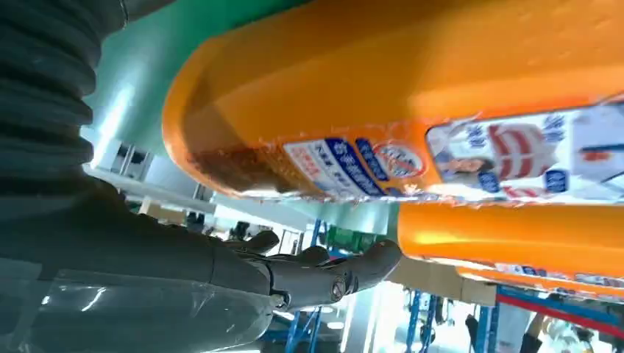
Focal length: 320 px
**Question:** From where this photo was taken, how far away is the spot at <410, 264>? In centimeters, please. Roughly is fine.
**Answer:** 73

